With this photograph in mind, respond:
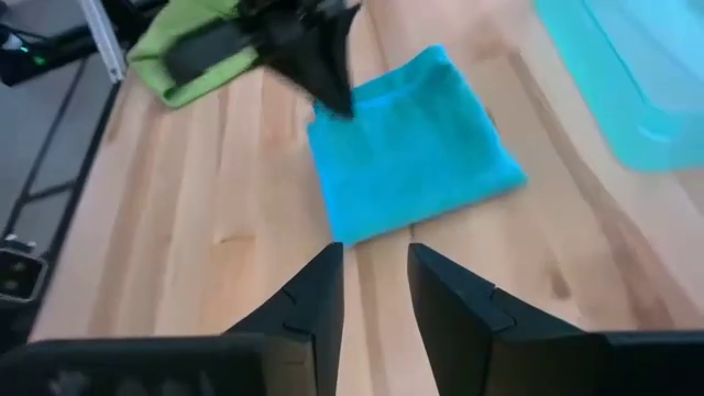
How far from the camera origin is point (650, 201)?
0.759ft

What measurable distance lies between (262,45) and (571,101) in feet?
0.790

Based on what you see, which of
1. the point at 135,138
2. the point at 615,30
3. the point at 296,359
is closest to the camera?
the point at 296,359

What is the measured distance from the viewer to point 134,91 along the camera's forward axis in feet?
1.630

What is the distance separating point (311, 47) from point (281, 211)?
0.473 ft

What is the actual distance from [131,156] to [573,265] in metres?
0.458

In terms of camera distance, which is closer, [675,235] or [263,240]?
[675,235]

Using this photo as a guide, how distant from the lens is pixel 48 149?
2.022 m

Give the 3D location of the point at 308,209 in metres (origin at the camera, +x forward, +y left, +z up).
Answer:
(0.309, 0.036, -0.011)

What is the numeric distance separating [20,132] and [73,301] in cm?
274.2

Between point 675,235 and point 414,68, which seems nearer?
point 675,235

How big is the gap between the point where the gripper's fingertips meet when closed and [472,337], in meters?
0.045

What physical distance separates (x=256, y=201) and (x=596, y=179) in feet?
0.891

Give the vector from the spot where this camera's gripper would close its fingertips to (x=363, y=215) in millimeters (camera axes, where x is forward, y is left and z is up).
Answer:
(166, 1, 5)

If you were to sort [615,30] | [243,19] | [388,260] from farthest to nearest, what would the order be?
[615,30], [388,260], [243,19]

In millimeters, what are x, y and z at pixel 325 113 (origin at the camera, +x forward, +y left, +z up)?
(346, 25, 80)

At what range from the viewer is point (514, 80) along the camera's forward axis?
12.32 inches

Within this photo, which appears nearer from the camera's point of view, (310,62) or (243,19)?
(243,19)

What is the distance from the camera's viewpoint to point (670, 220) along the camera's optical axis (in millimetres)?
223

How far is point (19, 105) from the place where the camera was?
249.4 cm

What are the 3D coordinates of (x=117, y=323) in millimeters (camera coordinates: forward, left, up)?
(309, 203, -111)

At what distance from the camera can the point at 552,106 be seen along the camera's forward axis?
288 mm

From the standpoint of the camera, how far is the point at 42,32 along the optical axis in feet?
2.117

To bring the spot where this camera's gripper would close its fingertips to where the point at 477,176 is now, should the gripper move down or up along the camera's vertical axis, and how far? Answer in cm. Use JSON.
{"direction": "up", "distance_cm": 3.3}

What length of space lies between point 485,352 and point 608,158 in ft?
0.839

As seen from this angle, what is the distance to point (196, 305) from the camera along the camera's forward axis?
295mm

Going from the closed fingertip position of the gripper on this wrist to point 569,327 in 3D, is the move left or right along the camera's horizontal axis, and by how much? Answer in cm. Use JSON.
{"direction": "right", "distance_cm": 2.7}
